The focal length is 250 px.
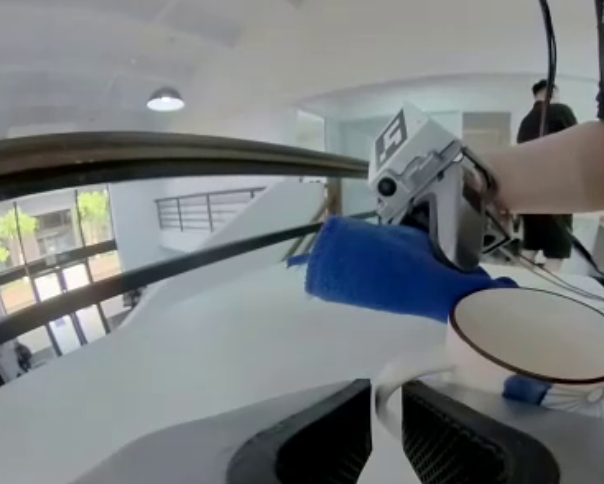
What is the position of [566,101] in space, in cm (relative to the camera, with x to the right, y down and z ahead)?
(263.2, -164.8, 149.5)

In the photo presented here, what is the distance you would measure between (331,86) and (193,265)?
344.1cm

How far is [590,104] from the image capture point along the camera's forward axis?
4.330 feet

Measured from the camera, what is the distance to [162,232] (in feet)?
21.439

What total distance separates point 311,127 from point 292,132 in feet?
2.019

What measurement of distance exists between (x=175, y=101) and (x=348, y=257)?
445.9 centimetres

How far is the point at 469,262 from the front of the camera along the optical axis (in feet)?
0.368

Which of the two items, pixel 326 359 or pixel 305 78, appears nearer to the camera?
pixel 326 359

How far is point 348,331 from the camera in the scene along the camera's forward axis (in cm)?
26.9

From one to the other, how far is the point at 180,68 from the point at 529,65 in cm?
564.0

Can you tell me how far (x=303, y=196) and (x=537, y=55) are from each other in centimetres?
321.0

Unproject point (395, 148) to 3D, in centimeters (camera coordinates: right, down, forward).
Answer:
(7.4, -8.0, 19.3)

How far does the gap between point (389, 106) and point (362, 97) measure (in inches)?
22.62

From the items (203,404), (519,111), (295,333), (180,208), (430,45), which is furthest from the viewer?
(180,208)

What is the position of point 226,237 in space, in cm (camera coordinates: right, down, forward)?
(-68.7, -4.0, 234.2)

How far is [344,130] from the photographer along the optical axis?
196.93 inches

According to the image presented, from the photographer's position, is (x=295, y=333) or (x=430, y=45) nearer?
(x=295, y=333)

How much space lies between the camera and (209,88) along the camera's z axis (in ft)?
14.925

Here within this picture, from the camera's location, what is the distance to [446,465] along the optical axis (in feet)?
0.176

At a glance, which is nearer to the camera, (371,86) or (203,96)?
(371,86)

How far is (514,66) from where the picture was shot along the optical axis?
5.724 feet

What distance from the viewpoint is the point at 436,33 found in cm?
216.2

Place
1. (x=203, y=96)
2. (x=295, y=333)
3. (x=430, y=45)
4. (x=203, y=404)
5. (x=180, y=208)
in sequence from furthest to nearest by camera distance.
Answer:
(x=180, y=208) → (x=203, y=96) → (x=430, y=45) → (x=295, y=333) → (x=203, y=404)
